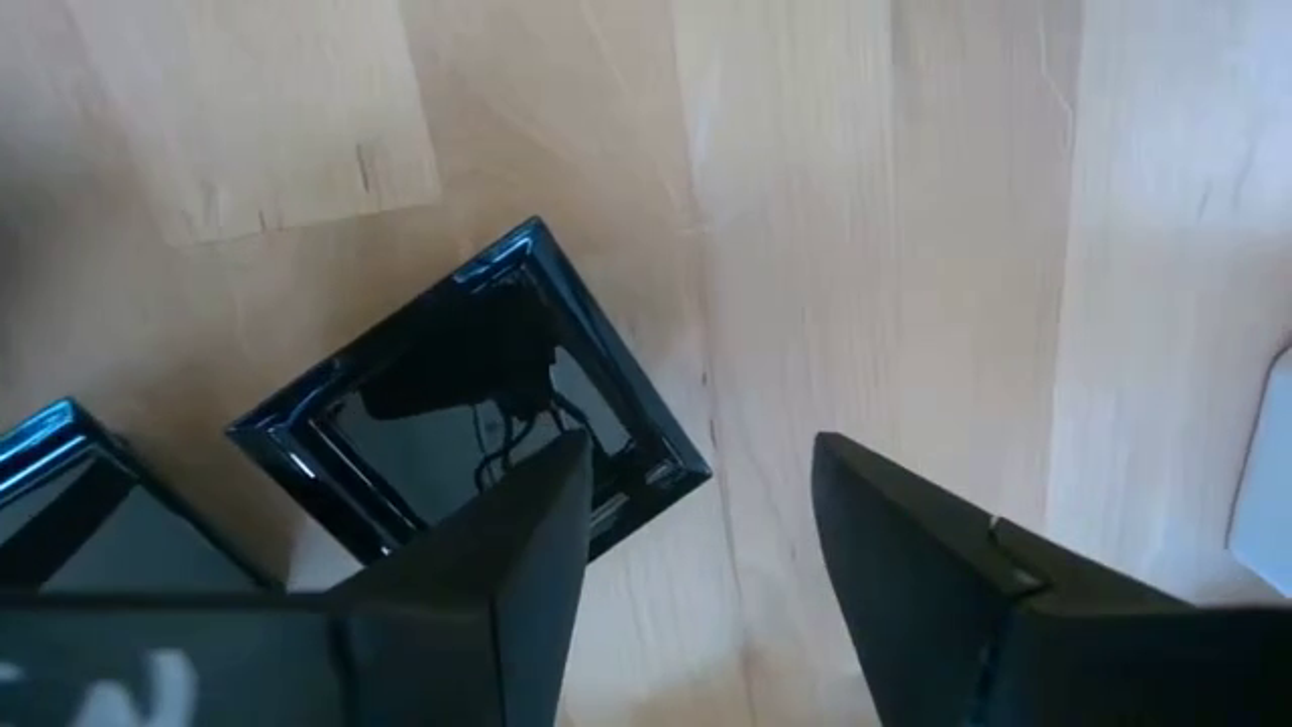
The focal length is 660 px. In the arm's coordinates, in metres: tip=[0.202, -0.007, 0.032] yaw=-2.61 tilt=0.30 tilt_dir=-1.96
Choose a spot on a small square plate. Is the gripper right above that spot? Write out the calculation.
Small square plate: at (495, 366)
Going straight down, the gripper lands at: (687, 450)
Error right in the image ≈ -0.034 m
Error up in the image ≈ 0.018 m
Image right, in the arm's axes = (cos(yaw), sin(yaw)) = (cos(-2.61), sin(-2.61)) = (-0.862, -0.507)
Image up, in the arm's axes = (-sin(yaw), cos(yaw)) = (0.507, -0.862)
Move = error right × image right + error up × image up = -0.034 × (-0.862, -0.507) + 0.018 × (0.507, -0.862) = (0.038, 0.002) m
Goal = tip + move = (0.202, -0.007) + (0.038, 0.002) = (0.240, -0.005) m
Distance to move = √(0.038² + 0.002²) = 0.038 m
Lined up (within 0.02 m)? 0.038 ≥ 0.02, so no
